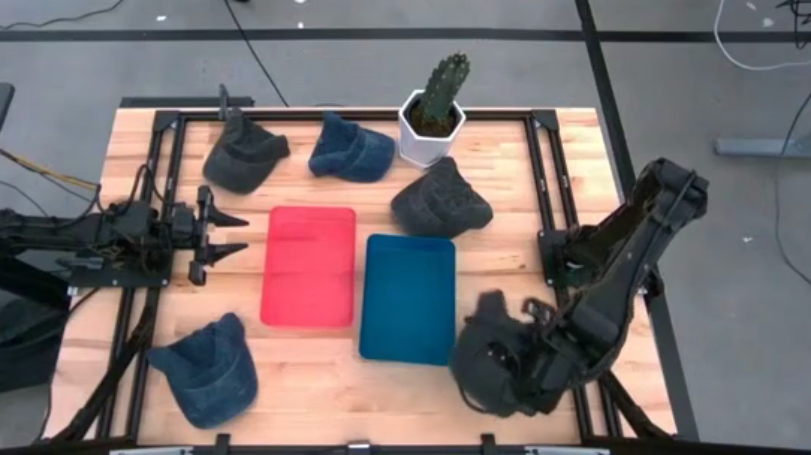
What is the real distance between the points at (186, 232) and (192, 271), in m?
0.071
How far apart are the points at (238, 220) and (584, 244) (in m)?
0.646
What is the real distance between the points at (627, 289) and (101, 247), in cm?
83.5
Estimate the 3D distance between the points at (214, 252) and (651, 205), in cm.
68.4
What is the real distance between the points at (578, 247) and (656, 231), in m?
0.287
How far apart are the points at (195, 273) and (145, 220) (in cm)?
12.1
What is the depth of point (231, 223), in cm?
89.4
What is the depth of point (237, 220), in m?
0.885
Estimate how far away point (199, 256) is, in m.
0.843
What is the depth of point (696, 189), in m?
0.664
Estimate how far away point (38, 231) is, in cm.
85.3
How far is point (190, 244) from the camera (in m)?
0.842
